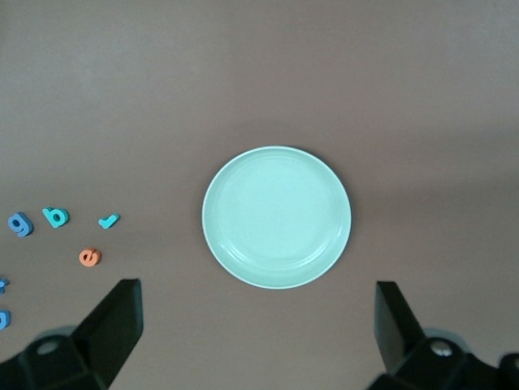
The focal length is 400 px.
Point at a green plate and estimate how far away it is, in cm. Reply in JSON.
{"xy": [276, 217], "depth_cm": 55.7}
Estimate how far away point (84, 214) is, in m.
0.57
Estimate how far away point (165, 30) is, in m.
0.52
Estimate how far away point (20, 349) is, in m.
0.61
